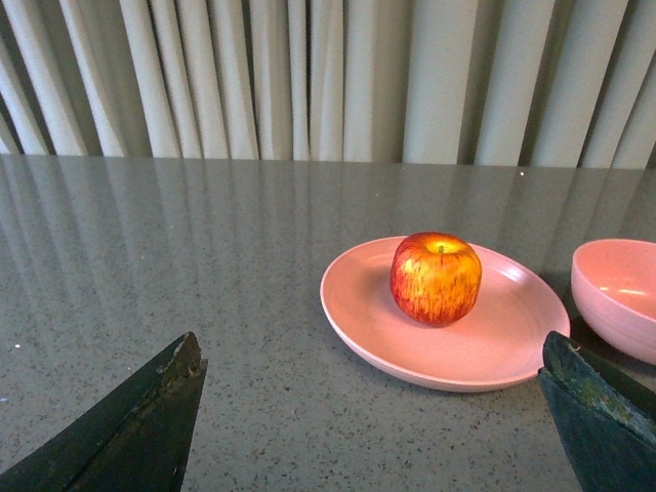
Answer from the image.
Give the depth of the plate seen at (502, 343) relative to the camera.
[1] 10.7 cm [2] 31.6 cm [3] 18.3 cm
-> 2
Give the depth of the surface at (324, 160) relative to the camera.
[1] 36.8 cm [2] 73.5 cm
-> 2
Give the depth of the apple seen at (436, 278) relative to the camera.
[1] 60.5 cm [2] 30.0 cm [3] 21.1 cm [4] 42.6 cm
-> 2
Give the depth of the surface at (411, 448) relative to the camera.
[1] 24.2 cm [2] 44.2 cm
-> 1
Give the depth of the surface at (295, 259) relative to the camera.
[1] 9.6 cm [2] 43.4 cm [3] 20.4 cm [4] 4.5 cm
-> 2
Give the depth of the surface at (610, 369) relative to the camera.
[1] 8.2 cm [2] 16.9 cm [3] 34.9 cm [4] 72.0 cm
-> 1
